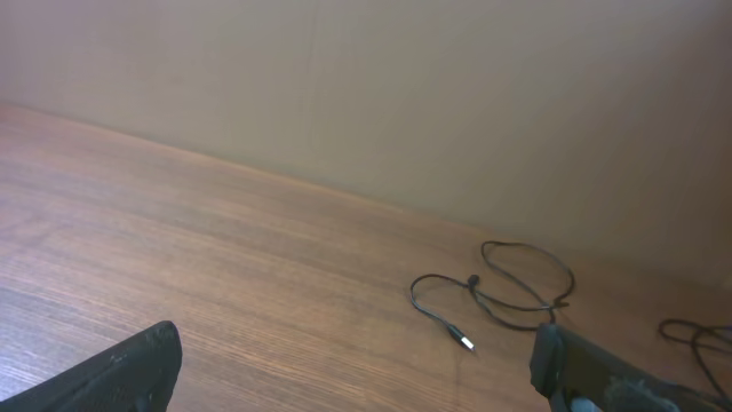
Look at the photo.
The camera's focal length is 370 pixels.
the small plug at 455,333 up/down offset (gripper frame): Down by 202 mm
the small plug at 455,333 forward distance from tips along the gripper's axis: 215 mm
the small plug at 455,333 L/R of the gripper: Right
